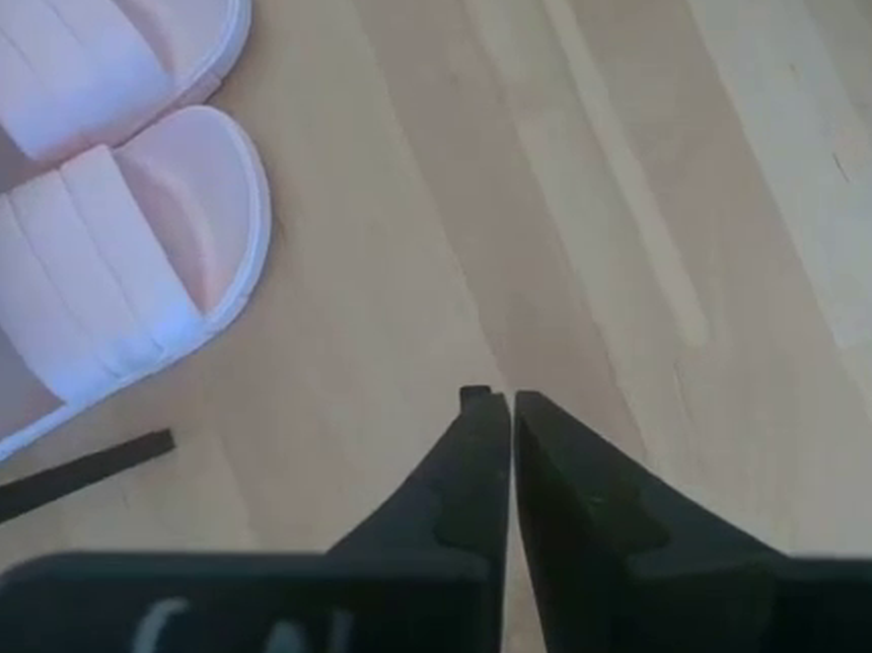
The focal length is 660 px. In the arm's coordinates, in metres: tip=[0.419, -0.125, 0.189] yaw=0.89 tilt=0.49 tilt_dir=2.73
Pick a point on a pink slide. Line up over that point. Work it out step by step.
Pink slide: pixel (114, 252)
Spot straight below the gripper: (528, 416)
Error right in the picture ≈ -0.177 m
Error up in the picture ≈ 0.071 m
Picture right, in the arm's axes = (cos(yaw), sin(yaw)) = (cos(0.89), sin(0.89)) = (0.629, 0.777)
Picture up, in the arm's axes = (-sin(yaw), cos(yaw)) = (-0.777, 0.629)
Move = error right · picture right + error up · picture up = -0.177 · (0.629, 0.777) + 0.071 · (-0.777, 0.629) = (-0.166, -0.093) m
Target = tip + move = (0.419, -0.125) + (-0.166, -0.093) = (0.253, -0.218) m
Length of the move = √((-0.166)² + (-0.093)²) = 0.190 m
Lined up before the move (within 0.02 m)? 0.190 ≥ 0.02, so no
